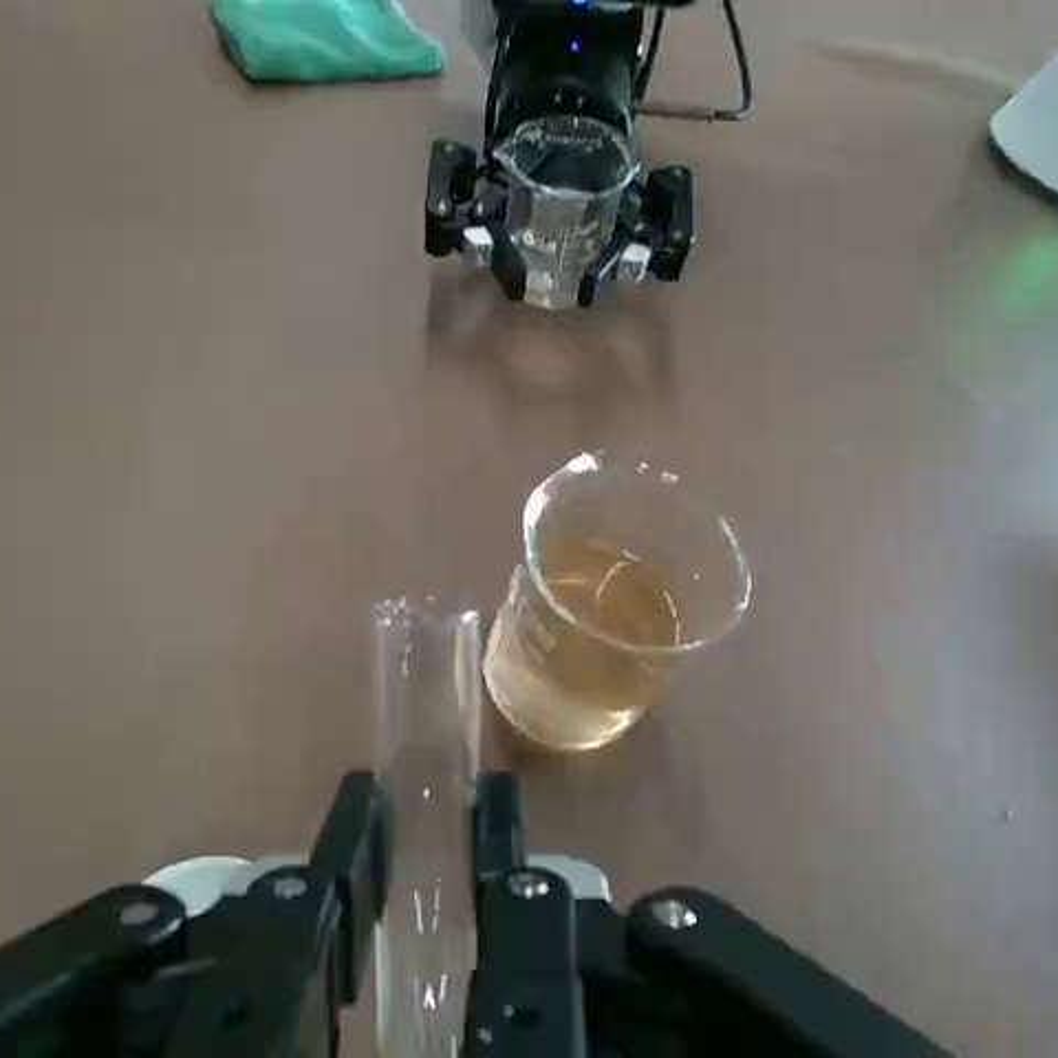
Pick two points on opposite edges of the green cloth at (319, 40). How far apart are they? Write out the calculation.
Physical size ≈ 15.2 cm
Edges: (223, 40), (435, 40)
Size in the image = 435 - 223 = 212 px
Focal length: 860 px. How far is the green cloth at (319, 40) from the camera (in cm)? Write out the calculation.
Distance = focal length * physical size / size in the image = 860 * 15.2 / 212 = 61.7 cm
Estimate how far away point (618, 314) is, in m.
0.503
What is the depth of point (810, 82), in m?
0.720
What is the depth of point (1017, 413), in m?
0.521
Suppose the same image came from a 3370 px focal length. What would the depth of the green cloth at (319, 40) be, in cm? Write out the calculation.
Distance = focal length * physical size / size in the image = 3370 * 15.2 / 212 = 241.6 cm
